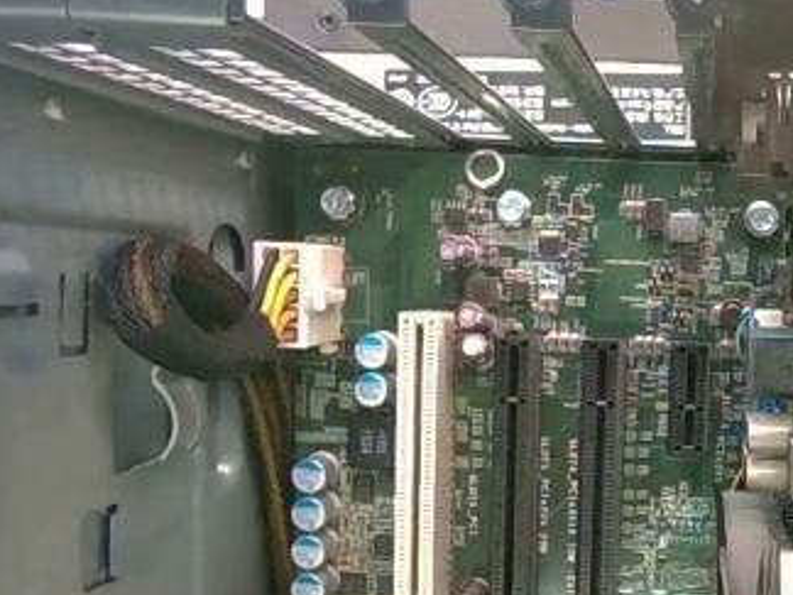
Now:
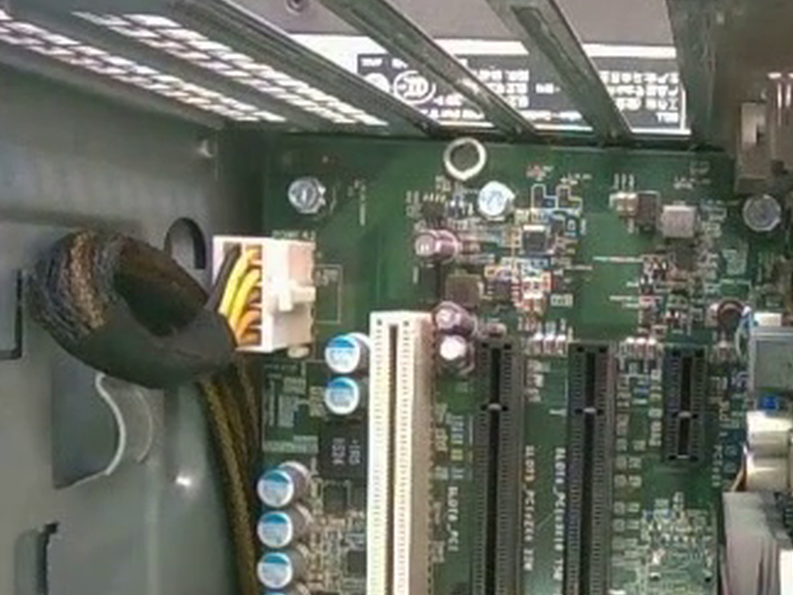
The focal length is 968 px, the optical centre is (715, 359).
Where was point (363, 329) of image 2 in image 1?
[390, 327]
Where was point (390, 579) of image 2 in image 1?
[415, 559]
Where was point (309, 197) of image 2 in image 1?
[340, 204]
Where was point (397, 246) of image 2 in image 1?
[422, 250]
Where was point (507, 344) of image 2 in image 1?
[524, 341]
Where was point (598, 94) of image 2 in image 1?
[610, 109]
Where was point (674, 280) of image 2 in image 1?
[680, 282]
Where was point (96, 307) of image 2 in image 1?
[156, 306]
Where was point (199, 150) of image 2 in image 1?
[239, 161]
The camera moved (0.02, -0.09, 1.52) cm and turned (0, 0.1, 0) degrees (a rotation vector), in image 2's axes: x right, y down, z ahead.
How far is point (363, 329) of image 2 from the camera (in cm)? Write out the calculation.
In image 1: (390, 327)
Lens distortion: small
Corrected for the turn = (390, 327) rotated by (0, -0.1, 0) degrees = (388, 327)
Disparity in x = 388 - 363 = 25 px
Pixels from centre = 388 - 715 = -327 px
Depth = (focal length * move right - pixels from centre * move ahead) / disparity = (968 * 0.02 - (-327) * 1.52) / 25 = (19.36 - (-497.04)) / 25 = 516.4 / 25 = 20.7 cm
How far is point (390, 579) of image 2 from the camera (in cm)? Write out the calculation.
In image 1: (415, 559)
Lens distortion: small
Corrected for the turn = (415, 559) rotated by (0, -0.1, 0) degrees = (413, 559)
Disparity in x = 413 - 390 = 23 px
Pixels from centre = 413 - 715 = -302 px
Depth = (focal length * move right - pixels from centre * move ahead) / disparity = (968 * 0.02 - (-302) * 1.52) / 23 = (19.36 - (-459.04)) / 23 = 478.4 / 23 = 20.8 cm
